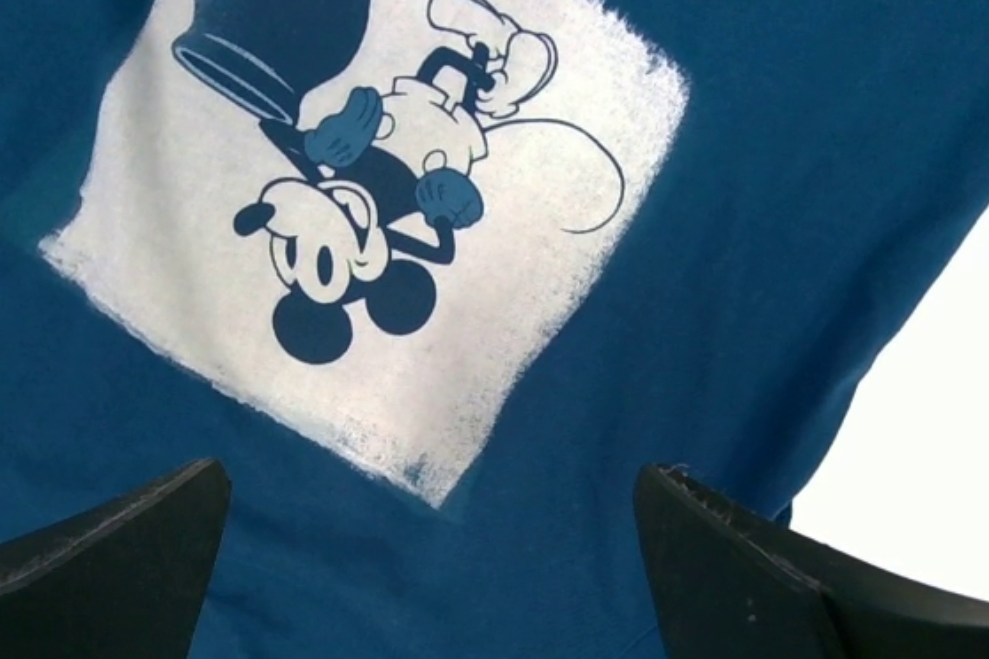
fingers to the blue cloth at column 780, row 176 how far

7.0 in away.

